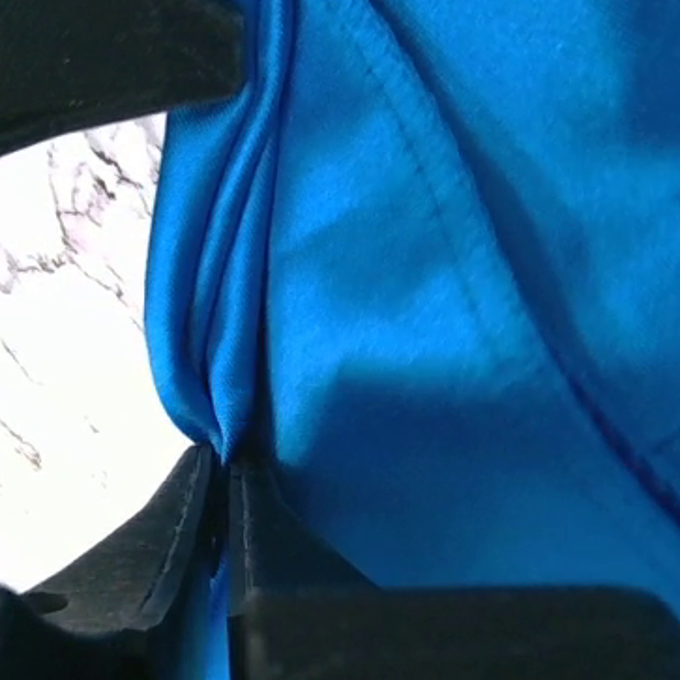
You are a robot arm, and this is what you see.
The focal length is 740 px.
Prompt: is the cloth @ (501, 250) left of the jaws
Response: No

